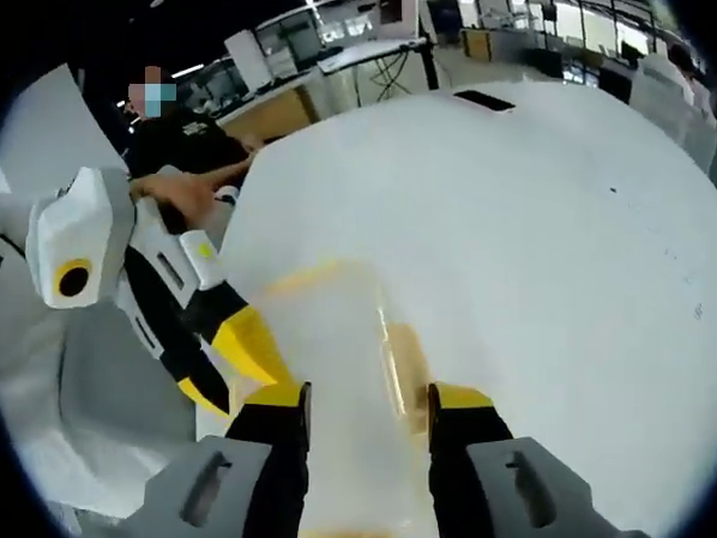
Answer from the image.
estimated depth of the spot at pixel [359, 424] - 171 mm
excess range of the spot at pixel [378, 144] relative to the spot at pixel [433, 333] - 208 mm
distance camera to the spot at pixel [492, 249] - 223 mm
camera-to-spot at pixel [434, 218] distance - 267 mm
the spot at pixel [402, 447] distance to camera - 152 mm
